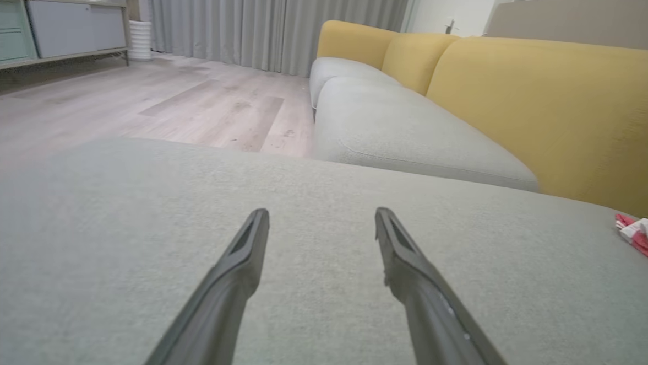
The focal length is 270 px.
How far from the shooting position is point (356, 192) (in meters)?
0.350

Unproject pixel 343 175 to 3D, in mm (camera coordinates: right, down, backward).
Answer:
(28, -10, -395)

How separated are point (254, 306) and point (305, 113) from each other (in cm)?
195.7

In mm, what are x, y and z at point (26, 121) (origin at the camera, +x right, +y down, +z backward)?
(-1384, -289, -1175)

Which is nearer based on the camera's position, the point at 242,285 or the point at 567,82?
the point at 242,285

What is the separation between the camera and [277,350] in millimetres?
165

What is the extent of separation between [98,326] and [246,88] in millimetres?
2515

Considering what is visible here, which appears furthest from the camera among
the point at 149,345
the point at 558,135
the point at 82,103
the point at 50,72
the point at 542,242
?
the point at 50,72

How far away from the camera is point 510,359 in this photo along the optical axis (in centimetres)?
18.3

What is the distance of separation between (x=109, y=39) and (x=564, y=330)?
3002mm

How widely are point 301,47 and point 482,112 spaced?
285.7cm

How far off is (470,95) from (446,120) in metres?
0.362

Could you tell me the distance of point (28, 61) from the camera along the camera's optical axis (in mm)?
1475

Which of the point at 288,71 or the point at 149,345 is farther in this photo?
the point at 288,71

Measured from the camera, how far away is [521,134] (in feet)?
2.762

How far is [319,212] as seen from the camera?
29.5 centimetres

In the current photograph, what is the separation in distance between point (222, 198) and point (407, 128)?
58.5 centimetres

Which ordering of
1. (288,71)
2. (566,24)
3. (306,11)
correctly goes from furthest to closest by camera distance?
(288,71) > (306,11) > (566,24)

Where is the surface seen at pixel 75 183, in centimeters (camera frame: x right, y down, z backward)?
(-27.3, 0.1, -28.3)

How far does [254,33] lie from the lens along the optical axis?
3295mm

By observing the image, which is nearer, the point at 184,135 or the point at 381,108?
the point at 381,108

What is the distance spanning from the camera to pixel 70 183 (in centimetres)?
28.3

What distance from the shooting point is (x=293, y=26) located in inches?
129.00
